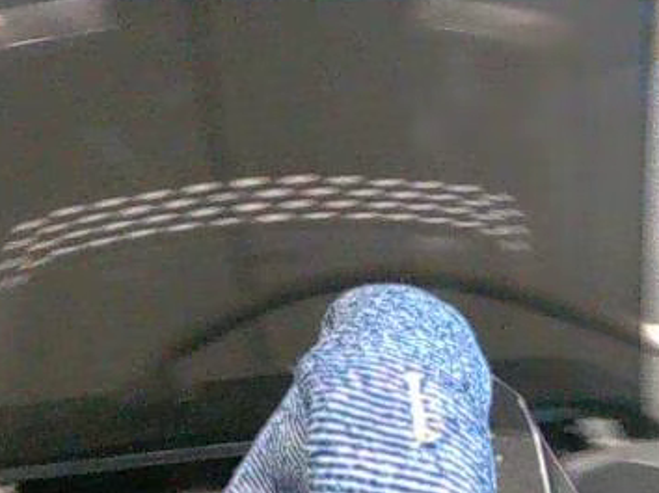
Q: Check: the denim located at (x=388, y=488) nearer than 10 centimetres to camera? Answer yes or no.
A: Yes.
